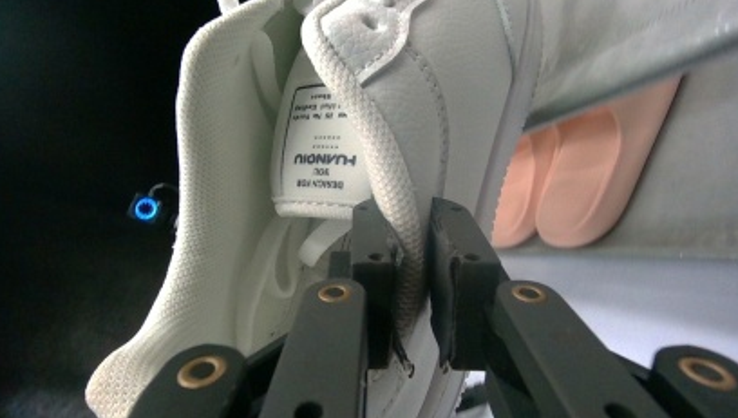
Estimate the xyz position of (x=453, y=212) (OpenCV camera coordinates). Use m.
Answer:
(0.021, 0.001, 0.099)

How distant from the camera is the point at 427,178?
11.0 cm

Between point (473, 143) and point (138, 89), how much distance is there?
127.6 cm

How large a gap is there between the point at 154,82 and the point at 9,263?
624 mm

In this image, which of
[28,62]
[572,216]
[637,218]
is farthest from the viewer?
[28,62]

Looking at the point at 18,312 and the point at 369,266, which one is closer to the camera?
the point at 369,266

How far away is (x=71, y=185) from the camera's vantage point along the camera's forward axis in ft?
3.602

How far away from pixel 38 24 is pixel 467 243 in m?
1.430

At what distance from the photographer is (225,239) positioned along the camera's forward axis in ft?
0.443

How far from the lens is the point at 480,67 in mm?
133

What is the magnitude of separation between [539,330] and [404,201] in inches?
1.75

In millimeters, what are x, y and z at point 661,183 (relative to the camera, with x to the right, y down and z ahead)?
(238, -21, 315)

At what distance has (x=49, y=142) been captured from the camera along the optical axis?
1.080m

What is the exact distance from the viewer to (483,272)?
76 mm

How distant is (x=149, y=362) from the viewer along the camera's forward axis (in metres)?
0.103

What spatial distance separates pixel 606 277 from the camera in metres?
0.332

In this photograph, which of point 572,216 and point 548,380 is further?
point 572,216

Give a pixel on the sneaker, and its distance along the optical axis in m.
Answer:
(389, 109), 0.098 m
